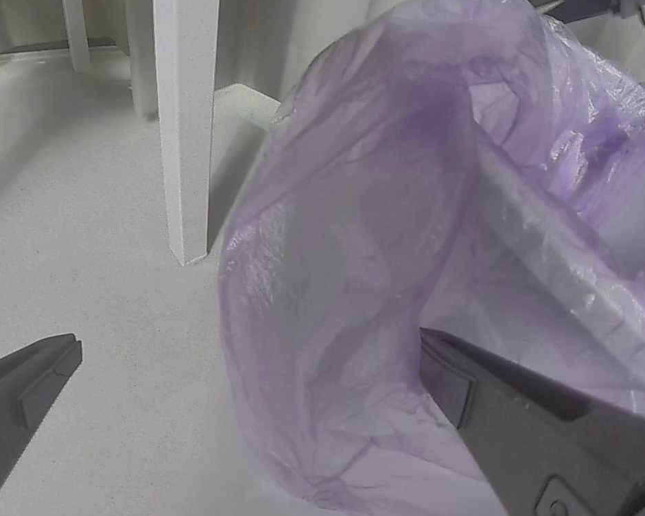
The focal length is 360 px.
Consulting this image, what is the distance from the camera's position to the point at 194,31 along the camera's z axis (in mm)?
128

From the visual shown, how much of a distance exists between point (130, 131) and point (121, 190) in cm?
9.6

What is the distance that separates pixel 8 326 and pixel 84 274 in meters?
0.078

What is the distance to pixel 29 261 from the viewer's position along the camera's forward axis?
248 mm

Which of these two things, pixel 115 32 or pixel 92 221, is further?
pixel 115 32

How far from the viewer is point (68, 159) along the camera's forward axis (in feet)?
1.031

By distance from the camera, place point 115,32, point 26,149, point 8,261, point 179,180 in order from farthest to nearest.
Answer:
1. point 115,32
2. point 26,149
3. point 8,261
4. point 179,180

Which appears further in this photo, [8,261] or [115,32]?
[115,32]

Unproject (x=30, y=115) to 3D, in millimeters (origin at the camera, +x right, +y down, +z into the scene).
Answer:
(-372, -167, 328)

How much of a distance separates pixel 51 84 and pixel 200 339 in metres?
0.430

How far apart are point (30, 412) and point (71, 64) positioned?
56.2 cm

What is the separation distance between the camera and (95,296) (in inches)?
10.12

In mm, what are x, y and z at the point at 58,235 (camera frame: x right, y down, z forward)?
(-239, -9, 270)

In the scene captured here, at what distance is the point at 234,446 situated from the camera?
0.776 ft

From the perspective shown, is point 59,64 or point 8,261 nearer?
point 8,261

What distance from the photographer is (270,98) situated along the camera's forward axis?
0.436m

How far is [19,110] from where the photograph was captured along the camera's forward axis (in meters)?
0.327

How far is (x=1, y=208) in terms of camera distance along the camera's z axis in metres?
0.260

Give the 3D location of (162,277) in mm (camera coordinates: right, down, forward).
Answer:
(-133, 21, 283)

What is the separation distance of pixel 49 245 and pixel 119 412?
0.536 feet

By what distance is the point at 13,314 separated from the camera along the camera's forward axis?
0.224 m

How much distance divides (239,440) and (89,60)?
1.714 ft

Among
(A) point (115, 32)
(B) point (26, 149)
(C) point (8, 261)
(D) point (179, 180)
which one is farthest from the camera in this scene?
(A) point (115, 32)
